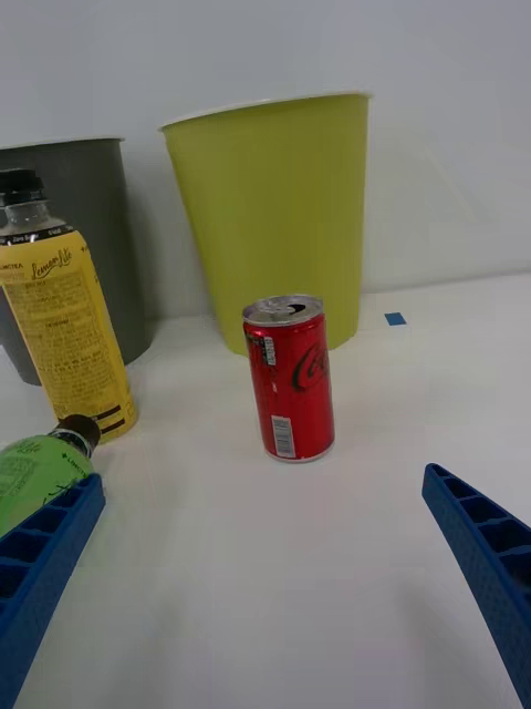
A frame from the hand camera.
End to end, the red can @ x=290, y=377 spans about 11.0 cm.
The estimated width of the red can @ x=290, y=377 is 4.9 cm.
Seen from the camera, the light green bin @ x=277, y=212 lies at a depth of 37.2 cm.
The red can @ x=290, y=377 is at a depth of 26.3 cm.
The vector from the red can @ x=290, y=377 to the light green bin @ x=277, y=212 has a length of 17.4 cm.
